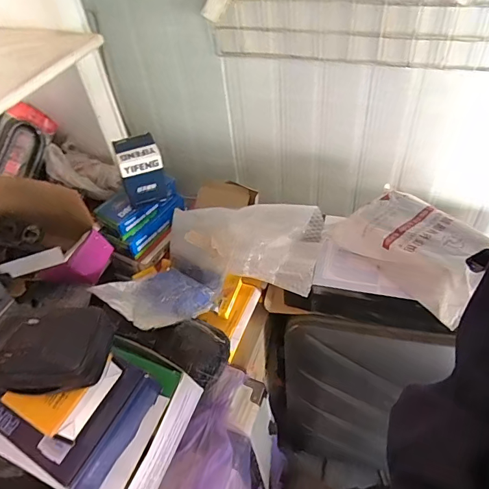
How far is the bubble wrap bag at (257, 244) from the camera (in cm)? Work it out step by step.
Edge pixels: (171, 238), (321, 251)
Actual span ≈ 29.8 cm
Span in the image = √((321 - 171)² + (251 - 238)²) = 151 px
Focal length ≈ 400 px
Depth = focal length · actual span / span in the image = 400 · 29.8 / 151 = 78.9 cm
